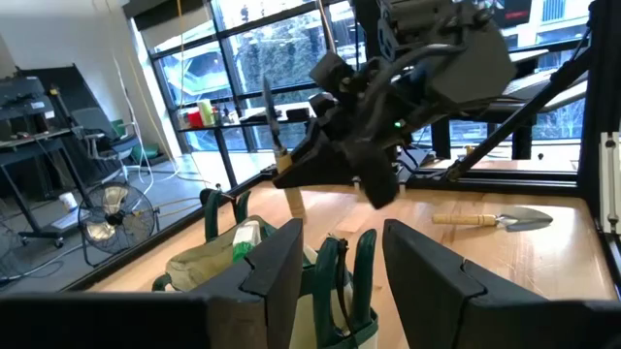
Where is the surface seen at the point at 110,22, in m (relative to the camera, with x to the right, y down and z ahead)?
(-2.998, -2.288, 4.582)

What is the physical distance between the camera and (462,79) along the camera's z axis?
235 millimetres

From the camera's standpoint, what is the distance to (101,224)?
2526 millimetres

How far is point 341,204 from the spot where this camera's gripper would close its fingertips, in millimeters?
576

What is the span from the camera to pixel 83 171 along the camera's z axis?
3873 mm

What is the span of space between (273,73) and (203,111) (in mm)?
1560

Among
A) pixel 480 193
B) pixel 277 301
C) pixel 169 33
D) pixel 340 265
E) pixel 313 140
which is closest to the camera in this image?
pixel 277 301

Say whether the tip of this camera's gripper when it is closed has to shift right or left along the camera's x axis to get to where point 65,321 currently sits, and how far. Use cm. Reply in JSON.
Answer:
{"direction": "left", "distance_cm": 3.8}

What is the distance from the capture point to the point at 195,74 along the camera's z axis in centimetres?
467.9

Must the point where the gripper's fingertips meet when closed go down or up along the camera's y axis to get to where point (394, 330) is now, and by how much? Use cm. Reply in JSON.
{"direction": "down", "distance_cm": 15.4}

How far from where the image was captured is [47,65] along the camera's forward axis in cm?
423.3

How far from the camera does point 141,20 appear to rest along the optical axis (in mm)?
4738

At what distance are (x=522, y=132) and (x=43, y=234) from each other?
4.12 m

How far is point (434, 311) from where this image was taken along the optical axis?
0.07 metres

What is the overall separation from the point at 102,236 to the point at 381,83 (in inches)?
113.74

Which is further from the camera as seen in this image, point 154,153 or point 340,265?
point 154,153

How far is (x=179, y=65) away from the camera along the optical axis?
4.74 metres

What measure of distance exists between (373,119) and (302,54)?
3784mm

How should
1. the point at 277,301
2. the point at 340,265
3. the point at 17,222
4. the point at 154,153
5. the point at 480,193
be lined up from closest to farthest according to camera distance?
the point at 277,301, the point at 340,265, the point at 480,193, the point at 17,222, the point at 154,153

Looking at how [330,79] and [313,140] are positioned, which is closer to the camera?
[330,79]

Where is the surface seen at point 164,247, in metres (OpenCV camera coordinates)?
(-0.309, 0.145, 0.647)

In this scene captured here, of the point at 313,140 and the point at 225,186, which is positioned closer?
the point at 313,140

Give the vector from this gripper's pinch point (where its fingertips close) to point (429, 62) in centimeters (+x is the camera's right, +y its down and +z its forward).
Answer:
(8.3, -11.1, 14.1)

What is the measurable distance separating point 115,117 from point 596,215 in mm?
5617

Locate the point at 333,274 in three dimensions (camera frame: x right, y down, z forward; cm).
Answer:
(1.4, 7.0, 22.5)

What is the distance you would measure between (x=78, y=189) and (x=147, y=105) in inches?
76.17

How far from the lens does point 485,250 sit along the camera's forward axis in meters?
0.45
